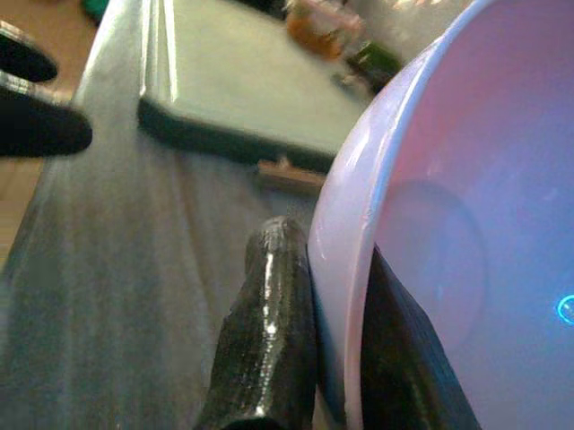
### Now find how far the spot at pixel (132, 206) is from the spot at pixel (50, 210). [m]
0.033 m

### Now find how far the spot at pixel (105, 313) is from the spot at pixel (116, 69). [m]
0.194 m

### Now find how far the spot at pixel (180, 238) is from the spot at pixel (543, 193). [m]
0.150 m

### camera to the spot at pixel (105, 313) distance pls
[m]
0.130 m

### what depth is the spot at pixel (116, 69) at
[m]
0.256 m

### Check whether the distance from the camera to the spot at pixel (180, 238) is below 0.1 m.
no

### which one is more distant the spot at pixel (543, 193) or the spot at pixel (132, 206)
the spot at pixel (132, 206)

